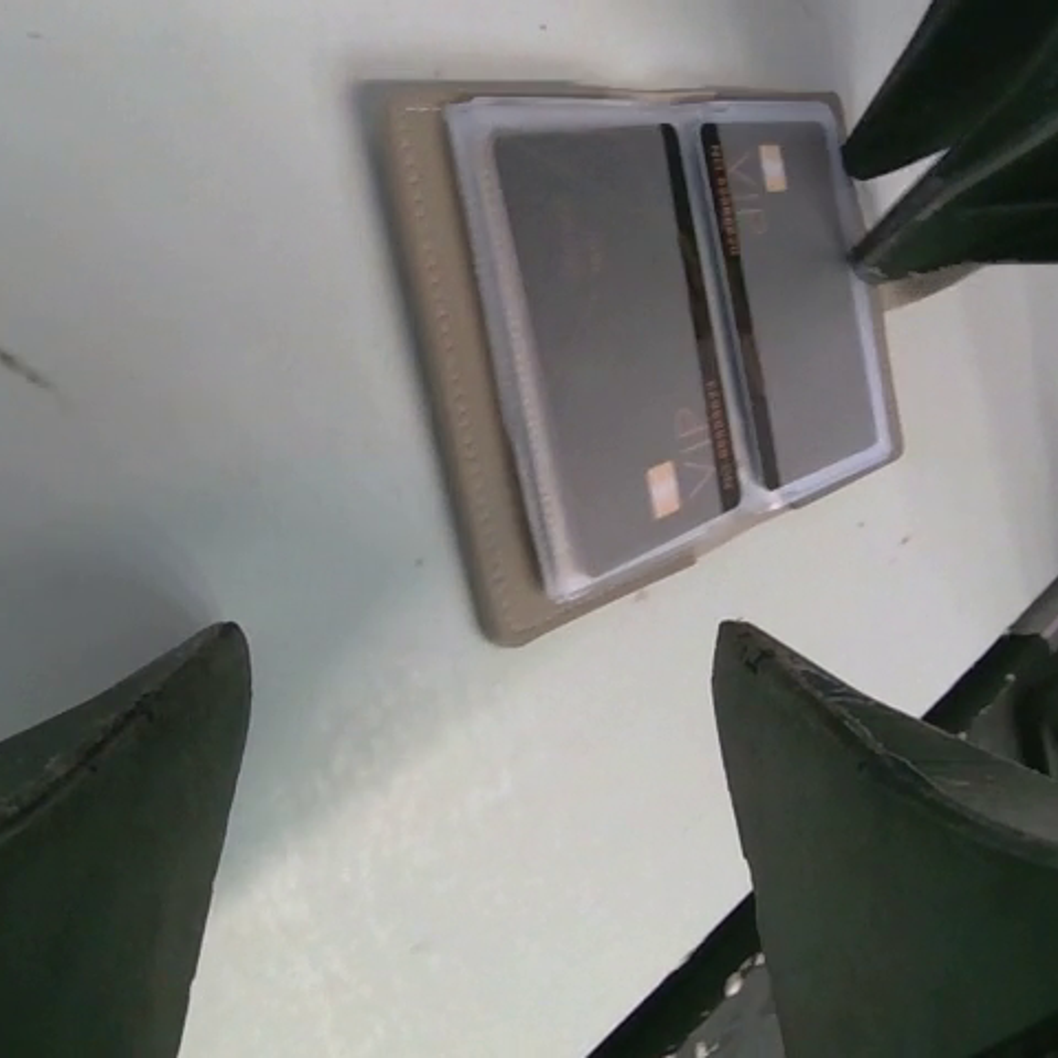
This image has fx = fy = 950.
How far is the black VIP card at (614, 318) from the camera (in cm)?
19.3
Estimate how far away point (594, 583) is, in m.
0.191
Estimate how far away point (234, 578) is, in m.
0.154
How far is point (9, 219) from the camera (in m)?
0.133
